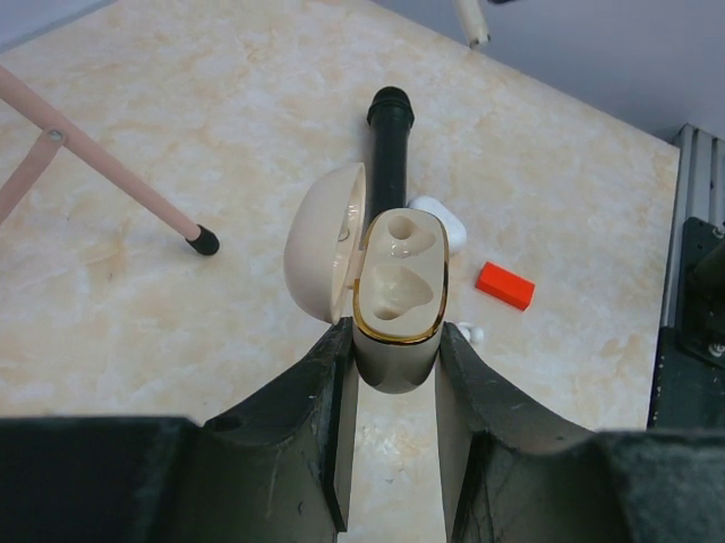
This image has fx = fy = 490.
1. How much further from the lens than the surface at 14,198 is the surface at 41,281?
3.2 inches
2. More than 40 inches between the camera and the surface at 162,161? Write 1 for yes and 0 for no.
0
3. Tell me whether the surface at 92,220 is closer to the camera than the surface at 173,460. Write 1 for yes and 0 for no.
0
